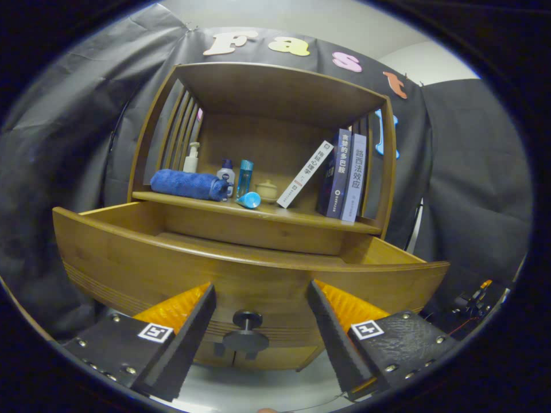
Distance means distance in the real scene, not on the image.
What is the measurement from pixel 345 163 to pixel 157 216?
1.598 ft

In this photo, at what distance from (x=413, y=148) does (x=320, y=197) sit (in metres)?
0.720

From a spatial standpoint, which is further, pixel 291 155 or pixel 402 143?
pixel 402 143

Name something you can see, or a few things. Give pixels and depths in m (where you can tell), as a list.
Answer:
- countertop (305, 217)
- pump bottle (191, 158): 0.531 m
- small lidded jar (267, 190): 0.558 m
- rolled blue towel (187, 184): 0.357 m

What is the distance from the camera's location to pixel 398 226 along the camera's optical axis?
31.87 inches

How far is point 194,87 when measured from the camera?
0.408m

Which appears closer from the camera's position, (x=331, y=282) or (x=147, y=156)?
(x=331, y=282)

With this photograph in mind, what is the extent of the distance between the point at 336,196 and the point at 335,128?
359 millimetres

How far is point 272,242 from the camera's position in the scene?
0.467 meters

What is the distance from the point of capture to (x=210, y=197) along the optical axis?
374mm

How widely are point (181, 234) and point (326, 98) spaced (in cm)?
58.0

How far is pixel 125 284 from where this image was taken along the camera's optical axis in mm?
128

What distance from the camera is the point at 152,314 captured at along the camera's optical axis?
0.243ft

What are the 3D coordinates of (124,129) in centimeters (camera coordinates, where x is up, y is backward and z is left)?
(36.9, -51.1, 59.8)

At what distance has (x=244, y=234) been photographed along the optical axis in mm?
459

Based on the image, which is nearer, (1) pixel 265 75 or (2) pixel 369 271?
(2) pixel 369 271

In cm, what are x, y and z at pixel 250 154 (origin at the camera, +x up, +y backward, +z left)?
(21.7, -64.6, 8.7)

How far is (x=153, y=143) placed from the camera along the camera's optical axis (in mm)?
598
